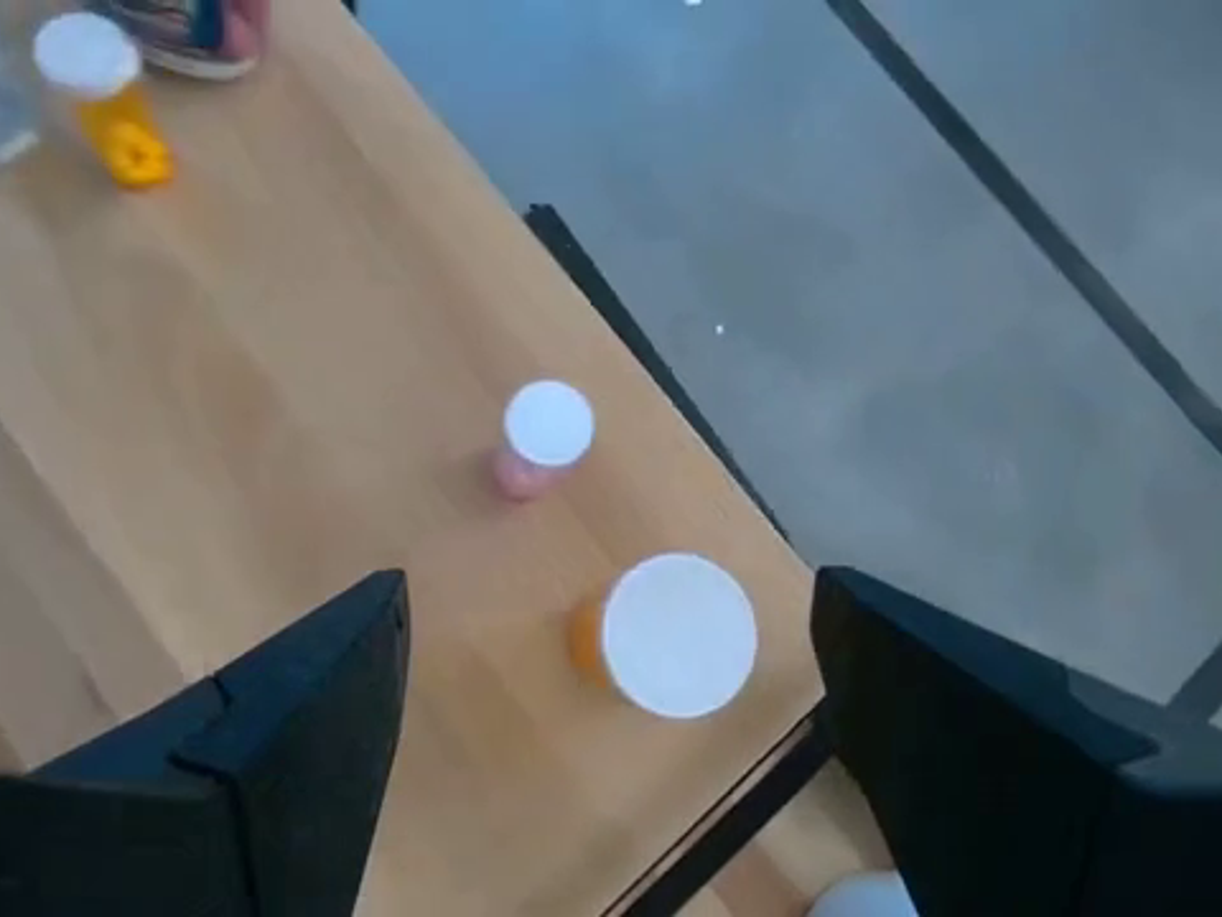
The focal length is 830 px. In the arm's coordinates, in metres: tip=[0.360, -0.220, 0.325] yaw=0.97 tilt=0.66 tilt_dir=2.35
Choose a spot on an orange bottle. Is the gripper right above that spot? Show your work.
Orange bottle: pixel (670, 632)
Where the gripper would land: (500, 666)
Offset right in the picture ≈ 0.042 m
Offset up in the picture ≈ 0.007 m
Picture right, in the arm's axes = (cos(yaw), sin(yaw)) = (cos(0.97), sin(0.97)) = (0.565, 0.825)
Picture up, in the arm's axes = (-sin(yaw), cos(yaw)) = (-0.825, 0.565)
Move = offset right * picture right + offset up * picture up = 0.042 * (0.565, 0.825) + 0.007 * (-0.825, 0.565) = (0.018, 0.039) m
New position = tip + move = (0.360, -0.220) + (0.018, 0.039) = (0.378, -0.181) m
Length of the move = sqrt(0.018^2 + 0.039^2) = 0.043 m
Lined up (within 0.02 m)? 0.043 >= 0.02, so no
